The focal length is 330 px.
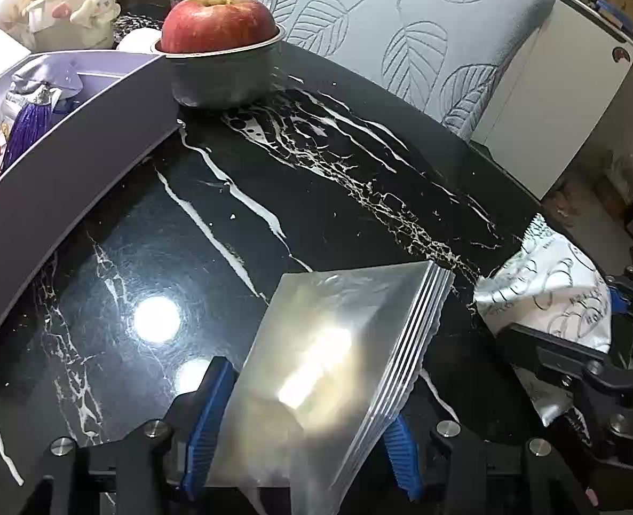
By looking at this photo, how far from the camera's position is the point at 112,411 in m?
0.10

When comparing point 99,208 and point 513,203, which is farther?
point 513,203

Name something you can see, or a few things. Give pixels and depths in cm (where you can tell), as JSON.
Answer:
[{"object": "purple box", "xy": [48, 196], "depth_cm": 12.3}, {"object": "clear zip bag", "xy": [325, 378]}, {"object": "black table", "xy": [299, 175], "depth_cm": 18.6}]

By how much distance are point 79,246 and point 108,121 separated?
7.0cm

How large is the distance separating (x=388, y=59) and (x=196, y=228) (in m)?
0.33

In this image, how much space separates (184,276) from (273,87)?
182 millimetres

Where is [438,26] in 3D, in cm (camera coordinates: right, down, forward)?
(14.6, -27.1, 29.5)

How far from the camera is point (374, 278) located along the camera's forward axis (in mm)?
99

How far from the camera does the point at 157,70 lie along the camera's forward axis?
15.7 cm

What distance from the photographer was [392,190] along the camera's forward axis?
0.621 feet

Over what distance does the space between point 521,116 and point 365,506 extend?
1566mm

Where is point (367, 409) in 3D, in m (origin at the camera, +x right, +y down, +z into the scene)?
(0.015, 0.041, 0.083)

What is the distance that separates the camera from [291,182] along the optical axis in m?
0.18

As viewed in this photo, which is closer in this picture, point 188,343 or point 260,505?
point 260,505

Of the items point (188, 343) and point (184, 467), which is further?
point (188, 343)

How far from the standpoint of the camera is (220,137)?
0.20m

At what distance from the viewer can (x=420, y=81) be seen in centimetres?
33.7

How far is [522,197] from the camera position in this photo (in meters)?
0.21
